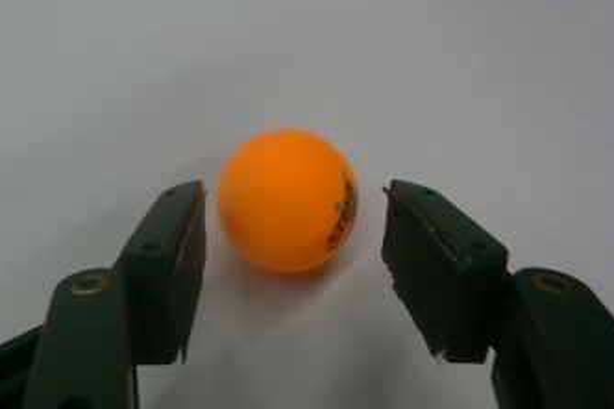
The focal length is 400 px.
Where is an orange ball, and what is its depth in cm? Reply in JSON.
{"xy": [287, 187], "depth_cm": 10.7}
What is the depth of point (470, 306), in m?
0.070
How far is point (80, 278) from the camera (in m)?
0.067
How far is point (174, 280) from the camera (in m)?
0.073
